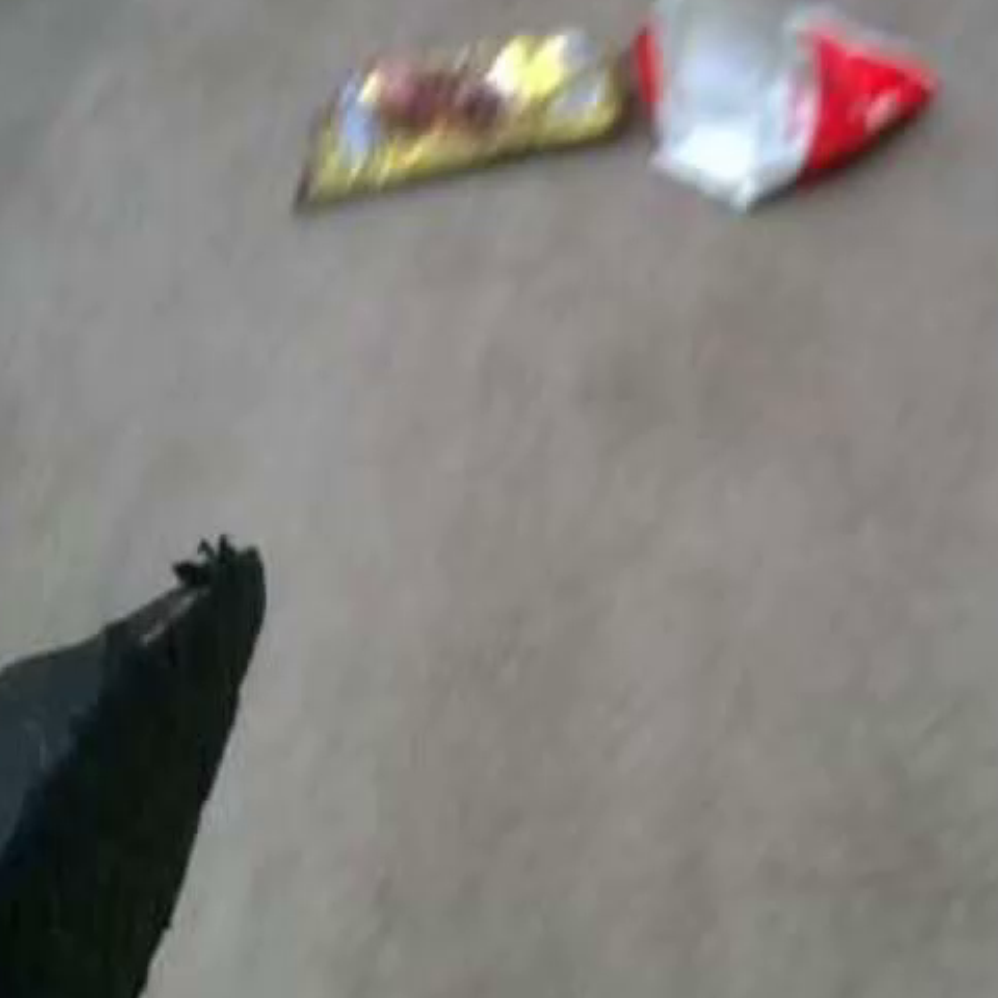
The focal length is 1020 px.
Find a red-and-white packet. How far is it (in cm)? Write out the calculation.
Pixel: (766, 92)
Opposite edges: (635, 44), (869, 147)
Size in pixels = √((869 - 635)² + (147 - 44)²) = 256 px
Actual size ≈ 13.8 cm
Depth = focal length · actual size / size in pixels = 1020 · 13.8 / 256 = 55.0 cm
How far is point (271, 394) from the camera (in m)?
0.546
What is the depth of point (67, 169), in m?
0.691
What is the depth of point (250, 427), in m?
0.537
